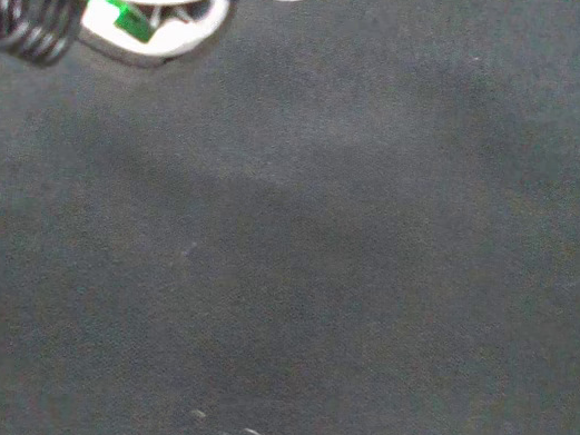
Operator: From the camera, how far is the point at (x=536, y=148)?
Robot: 20.8 cm
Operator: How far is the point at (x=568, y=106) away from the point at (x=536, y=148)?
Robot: 2.0 cm
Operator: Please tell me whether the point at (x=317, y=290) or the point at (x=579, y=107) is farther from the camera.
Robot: The point at (x=579, y=107)
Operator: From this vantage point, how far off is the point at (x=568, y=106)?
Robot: 21.6 cm
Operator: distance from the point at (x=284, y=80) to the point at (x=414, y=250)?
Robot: 6.3 cm
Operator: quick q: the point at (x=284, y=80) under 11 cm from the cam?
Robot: No
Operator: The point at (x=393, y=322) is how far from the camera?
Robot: 18.1 cm
